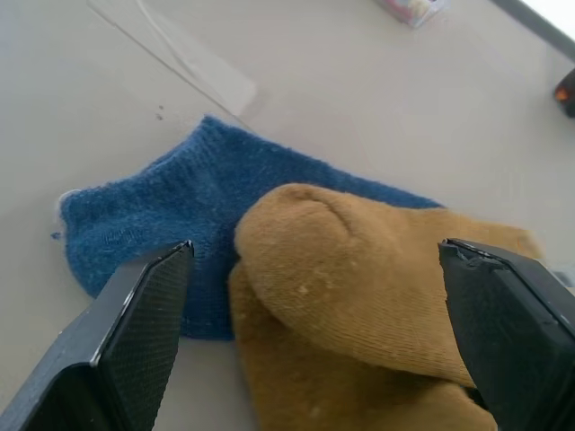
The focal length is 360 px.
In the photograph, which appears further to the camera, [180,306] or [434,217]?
[434,217]

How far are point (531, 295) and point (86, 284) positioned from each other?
11.3 cm

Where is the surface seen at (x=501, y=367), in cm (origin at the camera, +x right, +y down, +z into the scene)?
(4.4, 3.1, 7.0)

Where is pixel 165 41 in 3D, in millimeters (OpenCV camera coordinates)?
(-66, -97, 197)

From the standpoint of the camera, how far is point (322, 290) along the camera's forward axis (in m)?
0.094

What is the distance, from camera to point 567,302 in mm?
64

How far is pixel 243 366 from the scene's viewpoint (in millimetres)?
106

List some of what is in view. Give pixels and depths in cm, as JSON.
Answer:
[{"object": "mustard-yellow sock", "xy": [359, 270], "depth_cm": 9.8}, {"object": "blue sock", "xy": [172, 206], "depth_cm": 11.7}]

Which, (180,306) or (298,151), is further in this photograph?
(298,151)

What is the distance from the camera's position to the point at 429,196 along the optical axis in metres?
0.206

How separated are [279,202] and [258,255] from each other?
0.78 inches

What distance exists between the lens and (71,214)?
0.113 m

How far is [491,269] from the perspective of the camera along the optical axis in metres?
0.076

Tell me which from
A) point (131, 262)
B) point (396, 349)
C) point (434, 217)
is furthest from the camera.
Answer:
point (434, 217)

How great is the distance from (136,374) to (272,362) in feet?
0.158

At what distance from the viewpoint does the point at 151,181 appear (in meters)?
0.116

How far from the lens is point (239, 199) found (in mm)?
130

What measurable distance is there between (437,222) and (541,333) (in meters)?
0.094
